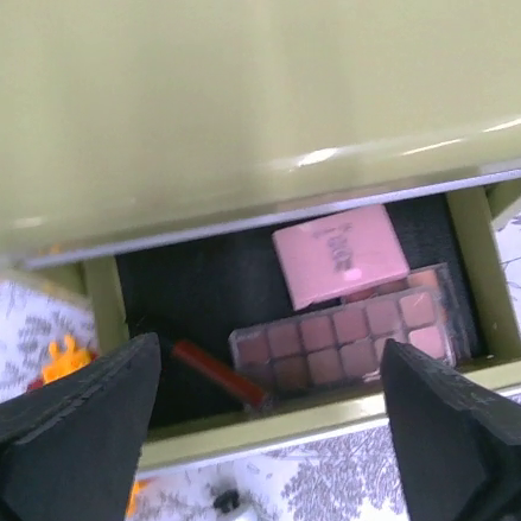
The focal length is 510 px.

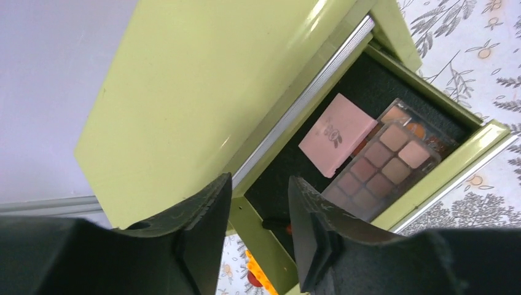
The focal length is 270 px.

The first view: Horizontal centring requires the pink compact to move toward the left.
